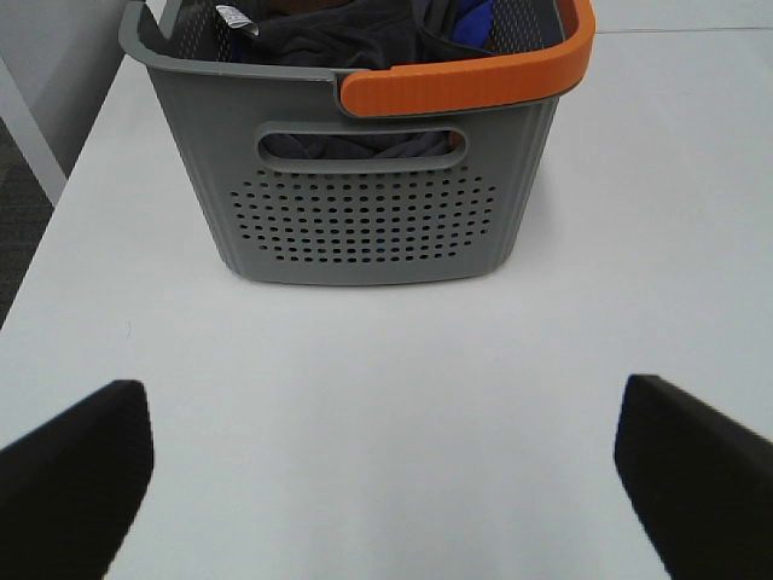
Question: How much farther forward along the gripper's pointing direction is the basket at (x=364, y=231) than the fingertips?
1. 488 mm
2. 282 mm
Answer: 2. 282 mm

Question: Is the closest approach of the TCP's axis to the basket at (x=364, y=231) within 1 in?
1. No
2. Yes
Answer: 1. No

